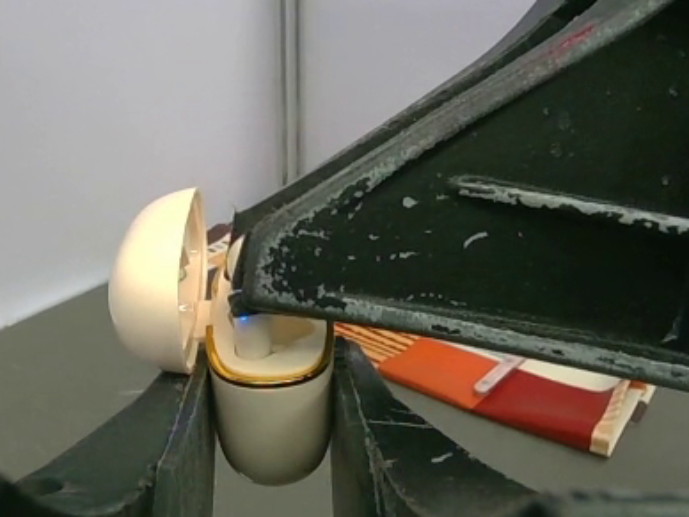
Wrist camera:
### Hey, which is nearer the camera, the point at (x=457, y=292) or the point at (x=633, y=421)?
the point at (x=457, y=292)

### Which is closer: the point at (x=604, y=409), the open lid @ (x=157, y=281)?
the open lid @ (x=157, y=281)

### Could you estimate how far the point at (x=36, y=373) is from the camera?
611 millimetres

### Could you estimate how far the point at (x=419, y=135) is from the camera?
107 millimetres

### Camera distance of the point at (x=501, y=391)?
606 millimetres

